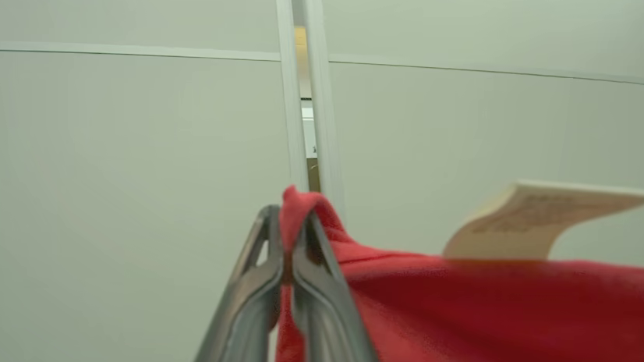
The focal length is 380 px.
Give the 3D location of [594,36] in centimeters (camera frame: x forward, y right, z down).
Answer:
(81.2, 53.3, -28.4)

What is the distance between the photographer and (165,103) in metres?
0.54

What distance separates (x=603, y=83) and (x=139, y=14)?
842 mm

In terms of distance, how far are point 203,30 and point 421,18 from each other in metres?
0.38

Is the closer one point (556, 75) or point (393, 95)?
point (393, 95)

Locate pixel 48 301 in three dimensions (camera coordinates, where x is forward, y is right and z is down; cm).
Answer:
(43.5, -34.6, 15.3)

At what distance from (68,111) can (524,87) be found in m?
0.75

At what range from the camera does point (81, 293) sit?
449 mm

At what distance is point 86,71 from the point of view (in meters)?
0.52

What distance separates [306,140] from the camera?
59.4 cm

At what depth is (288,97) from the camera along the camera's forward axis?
1.955ft

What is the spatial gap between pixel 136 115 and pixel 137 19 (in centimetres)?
15.9

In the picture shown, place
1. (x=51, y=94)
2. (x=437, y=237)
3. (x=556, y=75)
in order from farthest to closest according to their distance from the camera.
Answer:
1. (x=556, y=75)
2. (x=437, y=237)
3. (x=51, y=94)

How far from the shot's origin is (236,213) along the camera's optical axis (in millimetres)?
530

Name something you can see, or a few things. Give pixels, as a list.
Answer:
- pale label (534, 221)

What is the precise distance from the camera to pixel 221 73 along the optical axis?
57.3 cm

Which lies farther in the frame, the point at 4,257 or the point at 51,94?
the point at 51,94

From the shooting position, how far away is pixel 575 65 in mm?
777
